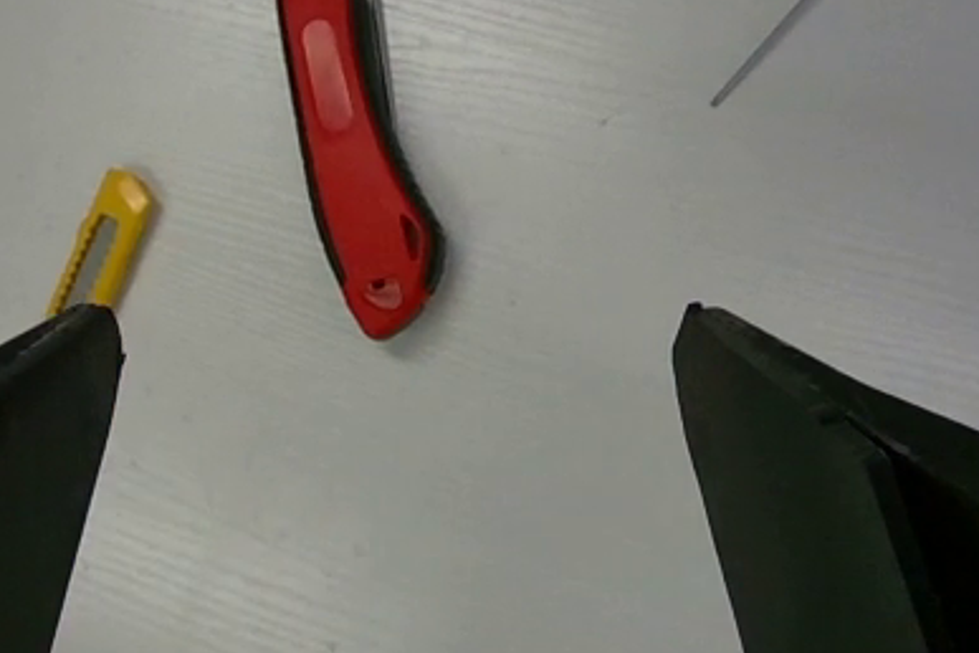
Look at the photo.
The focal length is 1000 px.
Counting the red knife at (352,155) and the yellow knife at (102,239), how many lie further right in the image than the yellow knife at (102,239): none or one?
one
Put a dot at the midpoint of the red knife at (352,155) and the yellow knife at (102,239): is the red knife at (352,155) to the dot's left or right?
right
